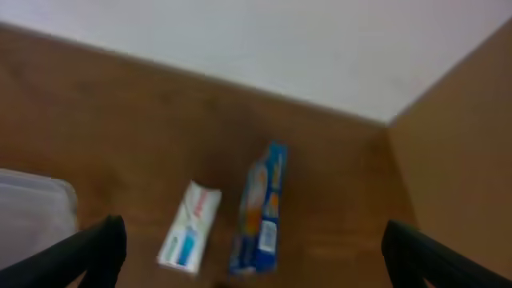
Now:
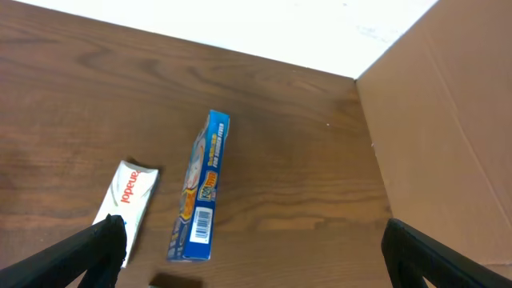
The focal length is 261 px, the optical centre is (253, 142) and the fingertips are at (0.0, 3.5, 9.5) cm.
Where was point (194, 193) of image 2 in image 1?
[259, 210]
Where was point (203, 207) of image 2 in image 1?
[269, 222]
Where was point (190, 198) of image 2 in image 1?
[255, 214]
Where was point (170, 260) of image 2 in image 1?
[232, 271]
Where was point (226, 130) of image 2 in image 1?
[284, 160]
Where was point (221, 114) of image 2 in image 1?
[280, 145]
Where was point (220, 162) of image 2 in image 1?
[281, 186]
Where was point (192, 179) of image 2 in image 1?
[254, 200]
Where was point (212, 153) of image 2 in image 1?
[275, 177]
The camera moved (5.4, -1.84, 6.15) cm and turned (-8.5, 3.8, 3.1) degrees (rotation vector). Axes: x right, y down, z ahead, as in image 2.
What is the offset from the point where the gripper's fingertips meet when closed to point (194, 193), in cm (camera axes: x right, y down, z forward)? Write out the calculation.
In image 1: (259, 210)
Lens distortion: small
With the camera's turn undone = (259, 210) rotated by (8.5, -3.8, -3.1) degrees = (244, 170)
Disparity in x = 244 - 194 = 50 px
Pixels from centre = 244 - 253 = -9 px
Depth = (focal length · move right - pixels from centre · move ahead) / disparity = (261 · 5.4 - (-9) · 6.15) / 50 = (1409.4 - (-55.35)) / 50 = 1464.75 / 50 = 29.3 cm
Right of the camera = (x - centre x) · depth / focal length = (194 - 253) · 29.3 / 261 = -6.6 cm
Down from the camera = (y - centre y) · depth / focal length = (193 - 142) · 29.3 / 261 = 5.7 cm
From the fingertips = (right, down, depth) - fingertips = (-6.6, 5.7, 29.3) - (0.0, 3.5, 9.5) = (-6.6, 2.2, 19.8) cm
Between the fingers? no
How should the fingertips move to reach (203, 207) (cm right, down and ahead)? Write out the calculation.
In image 1: (269, 222)
Lens distortion: small
With the camera's turn undone = (269, 222) rotated by (8.5, -3.8, -3.1) degrees = (255, 181)
Disparity in x = 255 - 203 = 52 px
Pixels from centre = 255 - 253 = 2 px
Depth = (focal length · move right - pixels from centre · move ahead) / disparity = (261 · 5.4 - 2 · 6.15) / 52 = (1409.4 - 12.3) / 52 = 1397.1 / 52 = 26.9 cm
Right of the camera = (x - centre x) · depth / focal length = (203 - 253) · 26.9 / 261 = -5.2 cm
Down from the camera = (y - centre y) · depth / focal length = (207 - 142) · 26.9 / 261 = 6.7 cm
From the fingertips = (right, down, depth) - fingertips = (-5.2, 6.7, 26.9) - (0.0, 3.5, 9.5) = (-5.2, 3.2, 17.4) cm
Between the fingers? no
